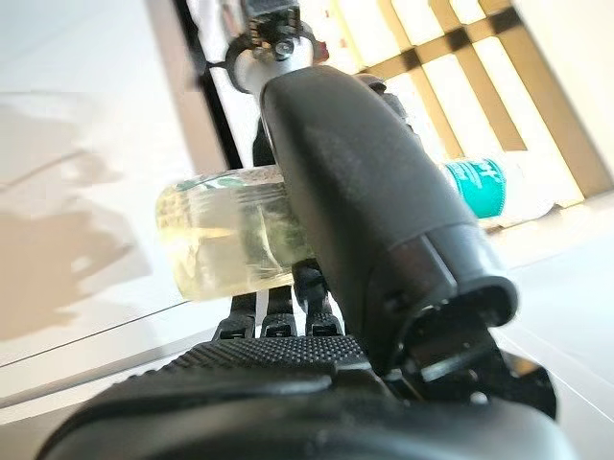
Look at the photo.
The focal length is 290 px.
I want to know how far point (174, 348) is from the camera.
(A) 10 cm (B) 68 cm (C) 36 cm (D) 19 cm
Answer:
C
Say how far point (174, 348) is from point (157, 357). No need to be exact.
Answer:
3 cm
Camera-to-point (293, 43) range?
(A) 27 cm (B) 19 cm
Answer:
B
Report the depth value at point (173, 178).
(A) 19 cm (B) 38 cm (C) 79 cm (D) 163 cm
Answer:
B
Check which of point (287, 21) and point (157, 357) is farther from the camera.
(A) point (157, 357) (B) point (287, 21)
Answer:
A
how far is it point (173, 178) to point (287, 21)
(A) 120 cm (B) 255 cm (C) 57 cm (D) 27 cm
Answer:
D
